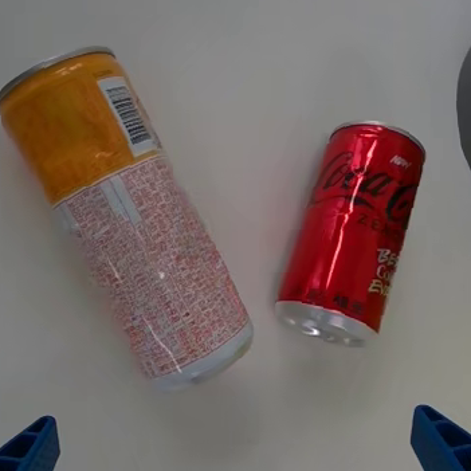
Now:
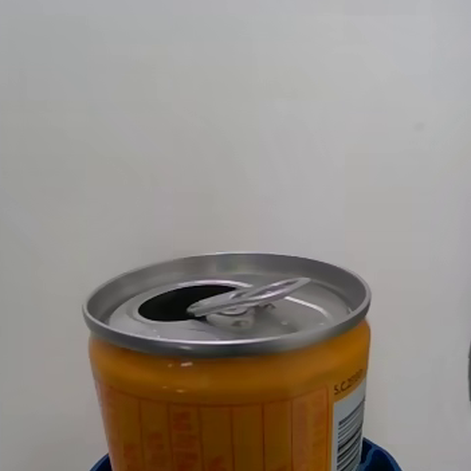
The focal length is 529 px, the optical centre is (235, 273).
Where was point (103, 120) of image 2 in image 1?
out of view
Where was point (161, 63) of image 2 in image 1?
out of view
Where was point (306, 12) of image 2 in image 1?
out of view
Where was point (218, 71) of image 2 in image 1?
out of view
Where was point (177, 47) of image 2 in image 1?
out of view
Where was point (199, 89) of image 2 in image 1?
out of view
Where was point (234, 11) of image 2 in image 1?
out of view
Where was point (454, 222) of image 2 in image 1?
out of view
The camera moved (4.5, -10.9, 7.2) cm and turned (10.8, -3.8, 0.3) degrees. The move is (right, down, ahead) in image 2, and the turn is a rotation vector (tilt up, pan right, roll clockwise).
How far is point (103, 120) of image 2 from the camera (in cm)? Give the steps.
Same point in image 1: out of view, so can't triangulate
Depth by eye ≈ 23.8 cm
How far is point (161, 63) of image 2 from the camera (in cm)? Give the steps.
Same point in image 1: out of view, so can't triangulate
Depth by eye ≈ 25.6 cm
